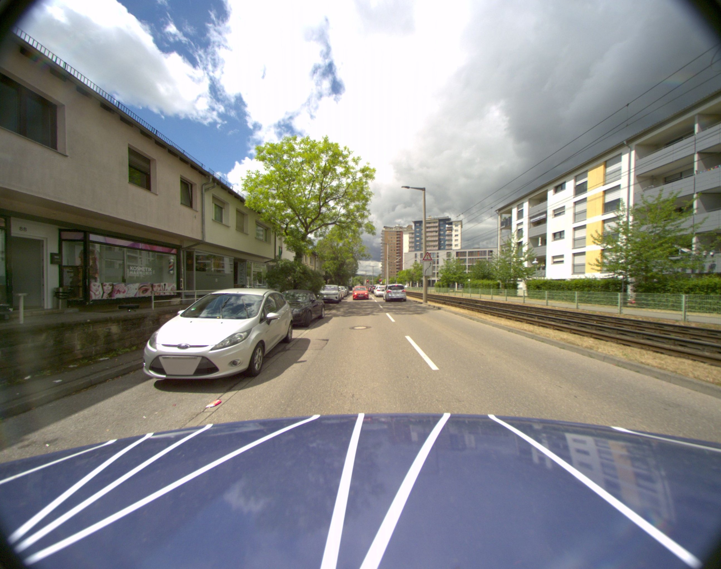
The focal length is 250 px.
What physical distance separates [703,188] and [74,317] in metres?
33.3

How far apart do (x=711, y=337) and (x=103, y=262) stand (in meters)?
20.4

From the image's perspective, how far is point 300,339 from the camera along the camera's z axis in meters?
8.04

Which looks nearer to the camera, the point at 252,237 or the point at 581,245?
the point at 252,237

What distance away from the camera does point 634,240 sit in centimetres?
1864

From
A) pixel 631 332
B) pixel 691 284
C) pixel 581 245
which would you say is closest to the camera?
pixel 631 332

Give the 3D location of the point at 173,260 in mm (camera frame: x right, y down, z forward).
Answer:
(-8319, -1184, 11215)

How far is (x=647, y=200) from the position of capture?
17.2 meters

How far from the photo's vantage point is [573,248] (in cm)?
2711

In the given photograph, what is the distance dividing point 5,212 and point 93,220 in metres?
1.58

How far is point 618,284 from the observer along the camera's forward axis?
17.9m

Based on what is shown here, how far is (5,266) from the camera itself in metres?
5.88

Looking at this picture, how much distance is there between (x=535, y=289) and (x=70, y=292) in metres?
32.8

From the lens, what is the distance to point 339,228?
802 inches

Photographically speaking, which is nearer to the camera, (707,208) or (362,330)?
(362,330)

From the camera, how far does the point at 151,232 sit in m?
9.38

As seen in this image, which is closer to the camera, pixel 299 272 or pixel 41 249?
pixel 41 249

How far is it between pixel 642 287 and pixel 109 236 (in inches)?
1093

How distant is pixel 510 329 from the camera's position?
327 inches

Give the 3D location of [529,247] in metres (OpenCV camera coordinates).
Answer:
(22.78, -5.41, 34.44)

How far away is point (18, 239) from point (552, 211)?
132 feet

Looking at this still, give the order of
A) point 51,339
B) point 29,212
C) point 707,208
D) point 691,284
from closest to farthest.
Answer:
1. point 51,339
2. point 29,212
3. point 691,284
4. point 707,208

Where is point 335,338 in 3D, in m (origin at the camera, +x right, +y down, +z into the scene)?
(-0.86, 1.64, 8.16)
